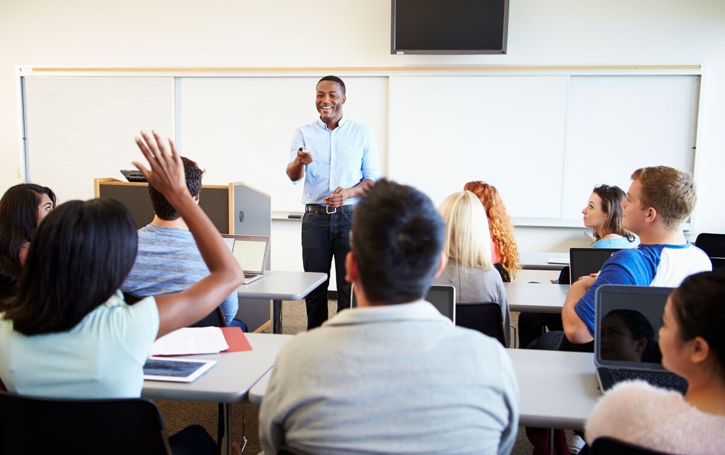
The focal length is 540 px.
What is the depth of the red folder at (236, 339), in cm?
176.8
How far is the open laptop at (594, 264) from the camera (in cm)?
262.3
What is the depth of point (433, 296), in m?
1.753
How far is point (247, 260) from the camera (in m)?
2.885
